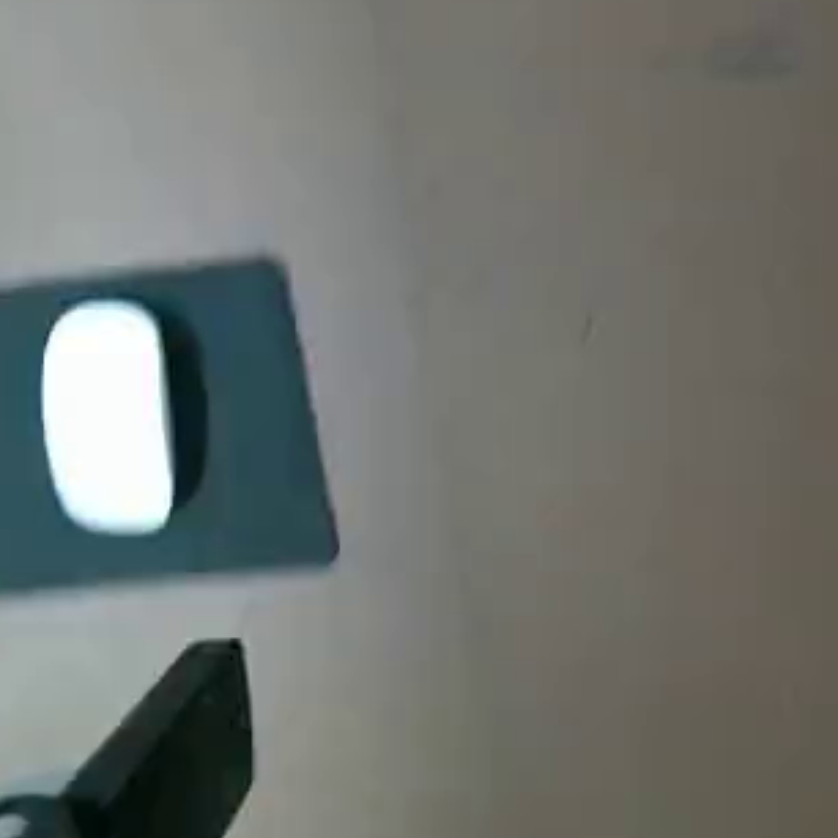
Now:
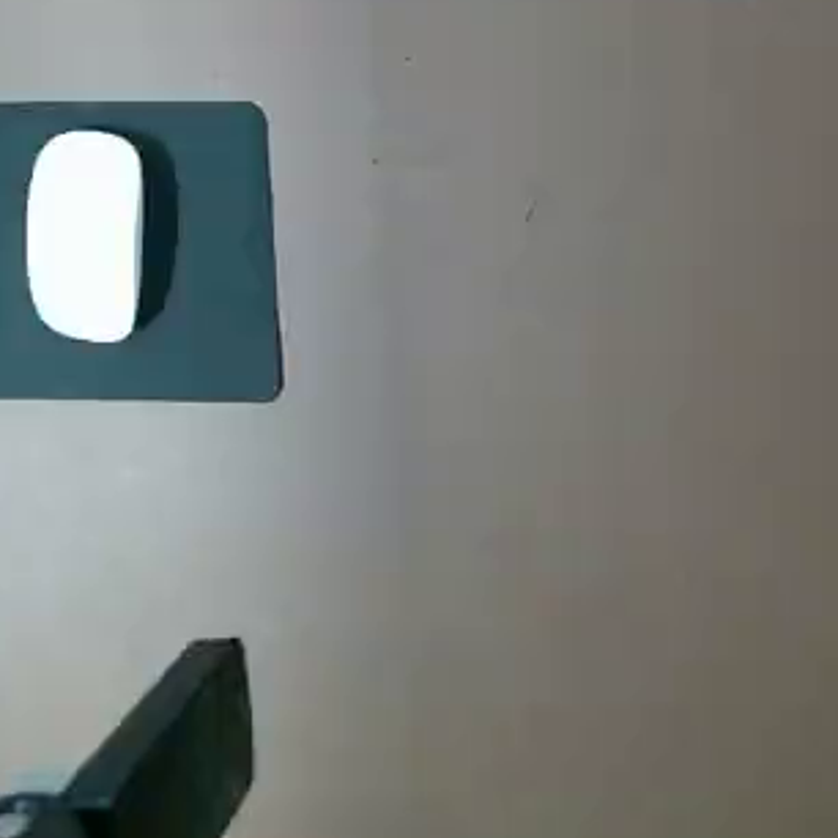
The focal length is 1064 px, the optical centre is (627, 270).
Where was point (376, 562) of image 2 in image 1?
[460, 721]
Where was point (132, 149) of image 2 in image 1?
[149, 317]
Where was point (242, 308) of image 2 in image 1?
[285, 471]
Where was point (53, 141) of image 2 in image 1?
[63, 317]
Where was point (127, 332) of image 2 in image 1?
[166, 514]
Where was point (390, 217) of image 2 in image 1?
[432, 359]
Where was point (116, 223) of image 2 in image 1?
[140, 402]
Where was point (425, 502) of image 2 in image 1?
[505, 653]
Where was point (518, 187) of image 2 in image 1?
[567, 312]
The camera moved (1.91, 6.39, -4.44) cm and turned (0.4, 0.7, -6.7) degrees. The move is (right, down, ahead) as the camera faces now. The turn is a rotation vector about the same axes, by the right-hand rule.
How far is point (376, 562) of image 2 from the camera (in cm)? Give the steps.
Match in image 1: (460, 721)
Lens distortion: small
Without the rotation = (460, 721) rotated by (-0.4, -0.7, 6.7) degrees = (394, 707)
Parallax in y = 707 - 562 = 145 px
Pixels from centre = 707 - 270 = 437 px
Depth = (focal length * move down - pixels from centre * move ahead) / parallax = (1064 * 6.39 - 437 * (-4.44)) / 145 = (6798.96 - (-1940.28)) / 145 = 8739.24 / 145 = 60.3 cm
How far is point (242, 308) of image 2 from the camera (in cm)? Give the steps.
Match in image 1: (285, 471)
Lens distortion: small
Without the rotation = (285, 471) rotated by (-0.4, -0.7, 6.7) degrees = (248, 437)
Parallax in y = 437 - 308 = 129 px
Pixels from centre = 437 - 270 = 167 px
Depth = (focal length * move down - pixels from centre * move ahead) / parallax = (1064 * 6.39 - 167 * (-4.44)) / 129 = (6798.96 - (-741.48)) / 129 = 7540.44 / 129 = 58.5 cm
